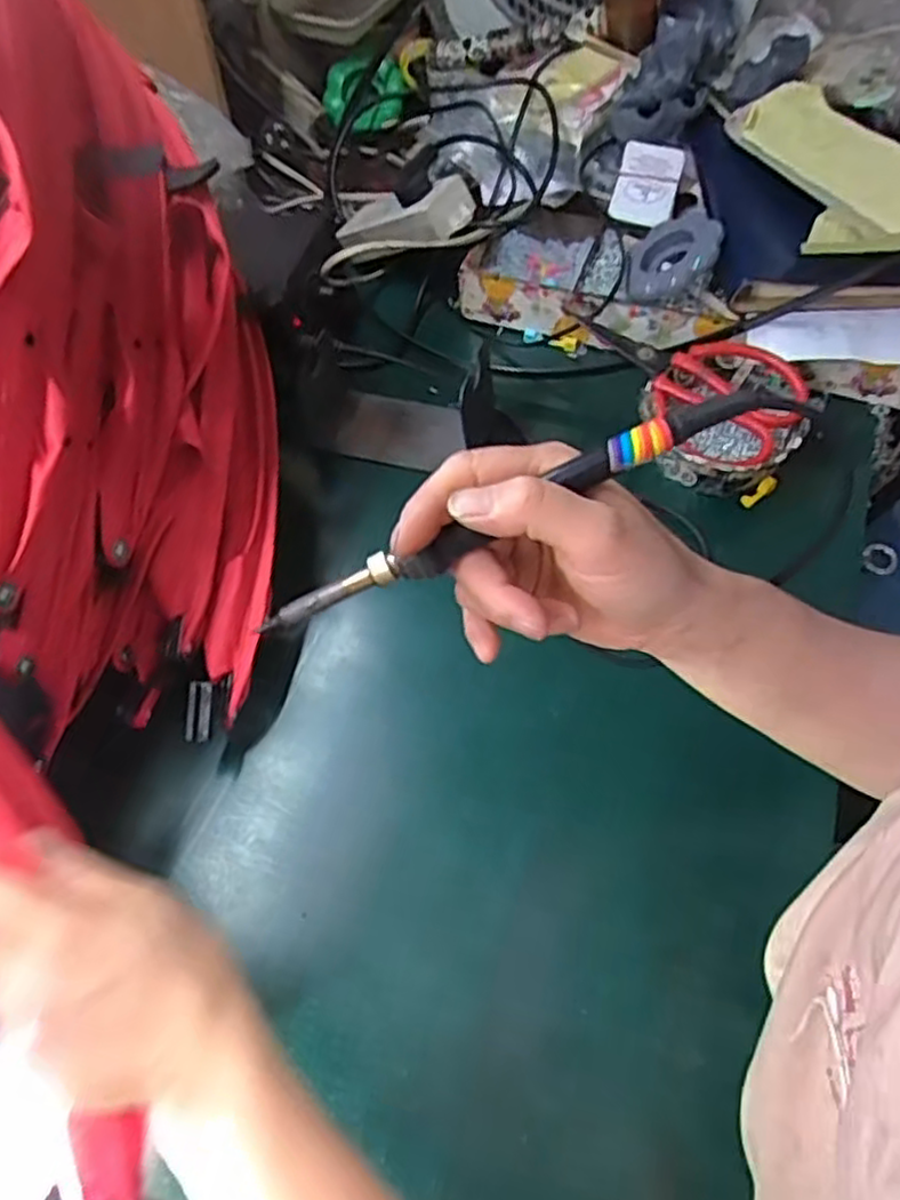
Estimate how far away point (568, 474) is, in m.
0.300
